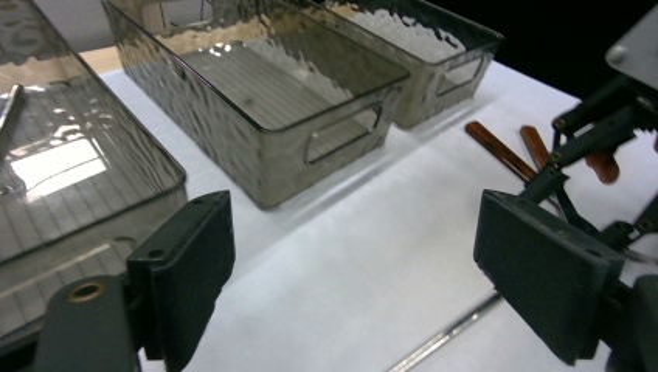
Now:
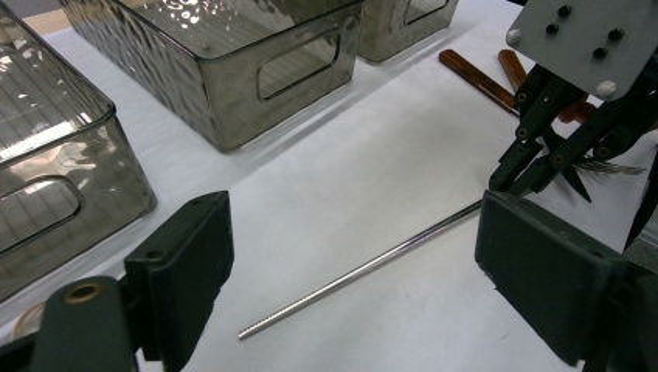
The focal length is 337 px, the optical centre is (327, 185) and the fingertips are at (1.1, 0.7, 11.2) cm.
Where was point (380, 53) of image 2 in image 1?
[412, 119]
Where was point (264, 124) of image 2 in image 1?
[303, 184]
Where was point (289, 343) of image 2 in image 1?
out of view
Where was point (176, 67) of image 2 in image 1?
[231, 129]
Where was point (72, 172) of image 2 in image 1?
[138, 235]
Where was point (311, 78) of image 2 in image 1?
[352, 144]
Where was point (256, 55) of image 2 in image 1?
[311, 125]
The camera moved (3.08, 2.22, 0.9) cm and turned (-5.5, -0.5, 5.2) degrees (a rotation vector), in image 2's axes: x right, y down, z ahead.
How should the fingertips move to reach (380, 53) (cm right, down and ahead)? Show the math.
In image 1: (412, 119)
Lens distortion: small
Without the rotation = (412, 119) rotated by (5.5, 0.5, -5.2) degrees = (409, 77)
Shift in x = 409 - 380 = 29 px
Pixels from centre = 409 - 327 = 82 px
Depth = (focal length × move right - pixels from centre × move ahead) / shift = (337 × 3.08 - 82 × 0.9) / 29 = (1037.96 - 73.8) / 29 = 964.16 / 29 = 33.2 cm
Right of the camera = (x - centre x) × depth / focal length = (380 - 327) × 33.2 / 337 = 5.2 cm
Down from the camera = (y - centre y) × depth / focal length = (53 - 185) × 33.2 / 337 = -13.0 cm
From the fingertips = (right, down, depth) - fingertips = (5.2, -13.0, 33.2) - (1.1, 0.7, 11.2) = (4.1, -13.7, 22.0) cm
Between the fingers? no
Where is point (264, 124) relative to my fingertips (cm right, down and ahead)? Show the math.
In image 1: (303, 184)
Lens distortion: small
Without the rotation = (303, 184) rotated by (5.5, 0.5, -5.2) degrees = (304, 154)
Shift in x = 304 - 264 = 40 px
Pixels from centre = 304 - 327 = -23 px
Depth = (focal length × move right - pixels from centre × move ahead) / shift = (337 × 3.08 - (-23) × 0.9) / 40 = (1037.96 - (-20.7)) / 40 = 1058.66 / 40 = 26.5 cm
Right of the camera = (x - centre x) × depth / focal length = (264 - 327) × 26.5 / 337 = -5.0 cm
Down from the camera = (y - centre y) × depth / focal length = (124 - 185) × 26.5 / 337 = -4.8 cm
From the fingertips = (right, down, depth) - fingertips = (-5.0, -4.8, 26.5) - (1.1, 0.7, 11.2) = (-6.1, -5.5, 15.3) cm
Between the fingers? no
